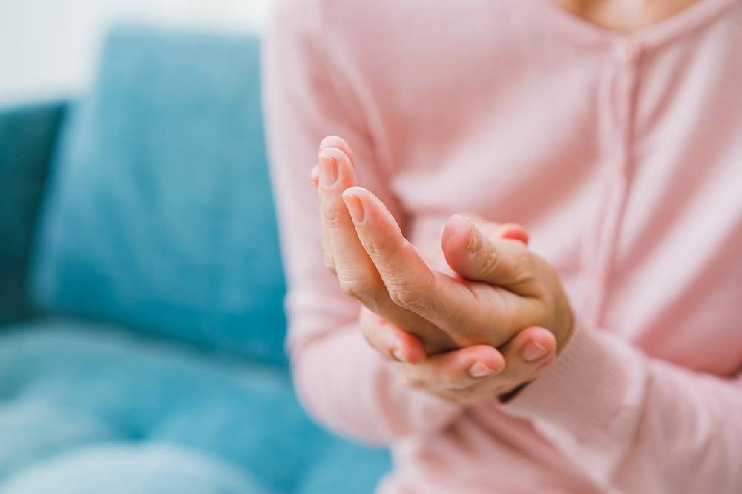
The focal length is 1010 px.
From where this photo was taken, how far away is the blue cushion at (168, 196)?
1415 millimeters or so.
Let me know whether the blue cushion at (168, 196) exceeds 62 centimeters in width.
No
